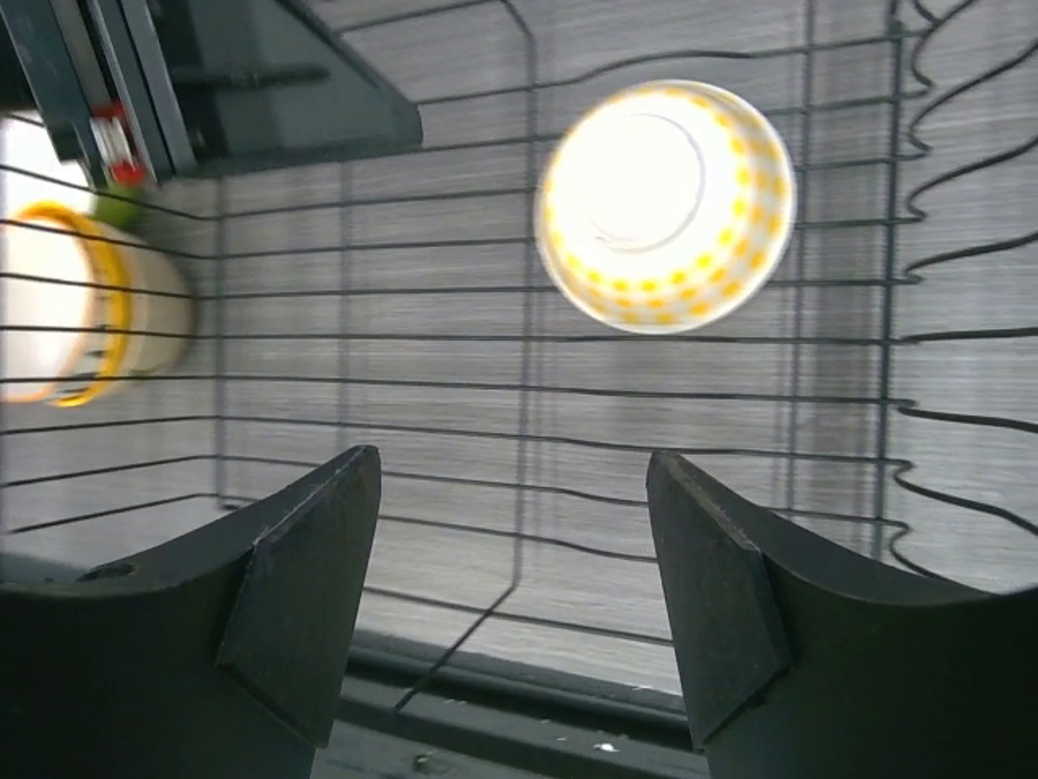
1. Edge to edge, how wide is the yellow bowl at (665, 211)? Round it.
Around 12 cm across.
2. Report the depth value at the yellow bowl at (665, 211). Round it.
Its depth is about 26 cm.
